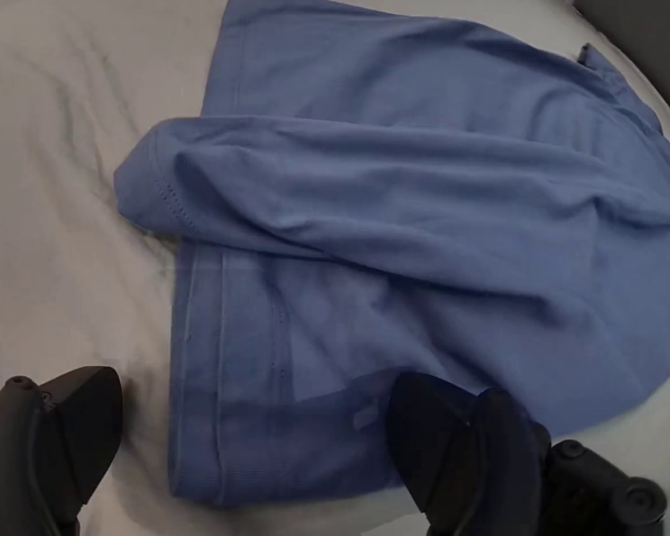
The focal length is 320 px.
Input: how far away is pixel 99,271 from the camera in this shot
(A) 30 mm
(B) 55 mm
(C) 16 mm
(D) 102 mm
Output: (D)
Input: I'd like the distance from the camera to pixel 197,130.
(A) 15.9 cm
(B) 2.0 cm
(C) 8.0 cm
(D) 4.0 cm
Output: (A)
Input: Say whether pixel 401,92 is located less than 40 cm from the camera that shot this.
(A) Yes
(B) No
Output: (A)
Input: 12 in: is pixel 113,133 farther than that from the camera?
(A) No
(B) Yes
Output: (A)
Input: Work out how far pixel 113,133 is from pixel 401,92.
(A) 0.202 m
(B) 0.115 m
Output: (A)
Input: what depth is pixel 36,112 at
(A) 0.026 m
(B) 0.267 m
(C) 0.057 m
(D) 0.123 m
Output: (D)
